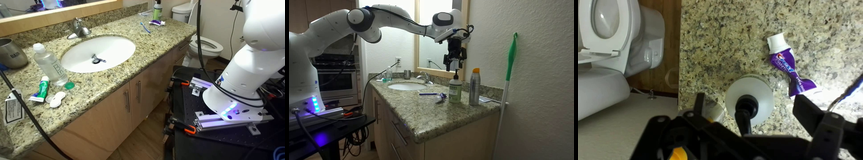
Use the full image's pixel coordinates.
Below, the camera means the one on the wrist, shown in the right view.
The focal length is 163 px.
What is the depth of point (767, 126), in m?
0.33
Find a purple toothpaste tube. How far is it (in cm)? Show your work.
Position in the image: (786, 62)
Edges: (772, 35), (803, 91)
Span in the image = √((803 - 772)² + (91 - 35)²) = 64 px
Actual span ≈ 11.2 cm
Depth = focal length × actual span / span in the image = 163 × 11.2 / 64 = 28.5 cm
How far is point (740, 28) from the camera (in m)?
0.33
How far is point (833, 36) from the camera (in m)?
0.29
